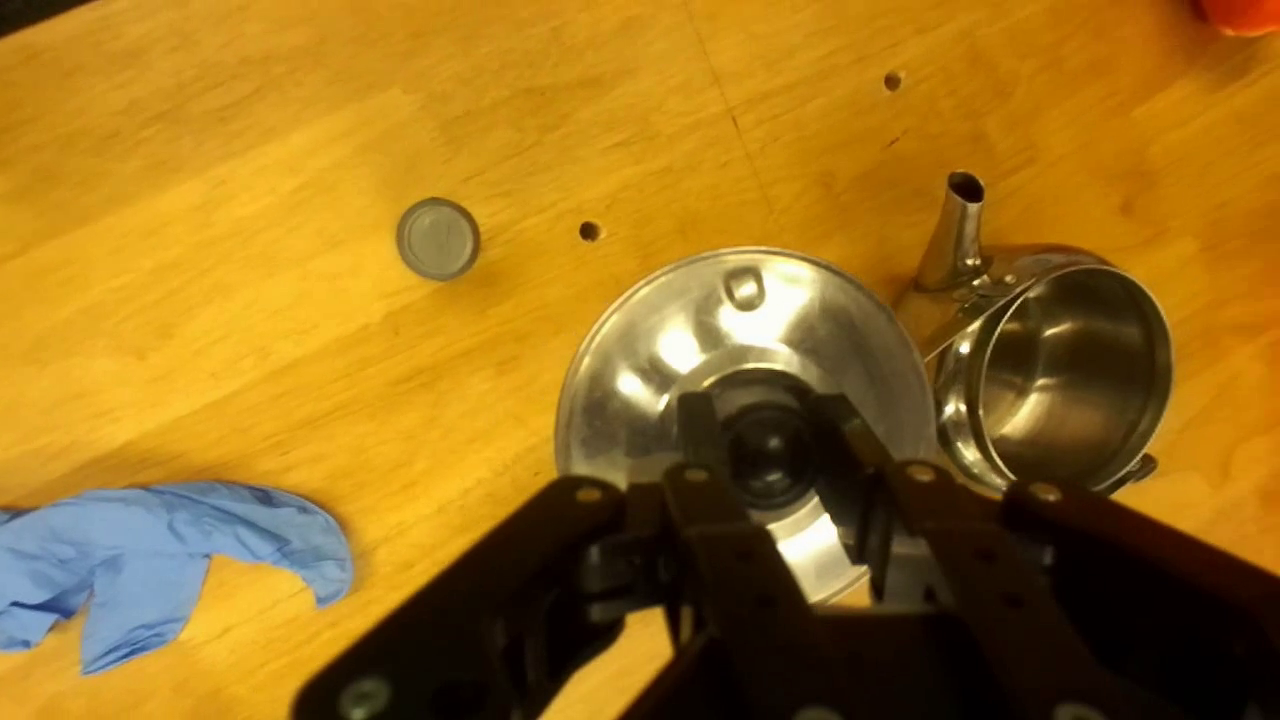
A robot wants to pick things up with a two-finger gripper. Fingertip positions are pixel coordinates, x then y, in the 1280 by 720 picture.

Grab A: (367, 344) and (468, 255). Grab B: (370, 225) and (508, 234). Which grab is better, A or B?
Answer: B

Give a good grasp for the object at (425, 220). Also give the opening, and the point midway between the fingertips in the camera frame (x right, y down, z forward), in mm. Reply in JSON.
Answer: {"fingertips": [[391, 288], [488, 195]], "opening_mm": 51, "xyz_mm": [-77, -46, 278]}

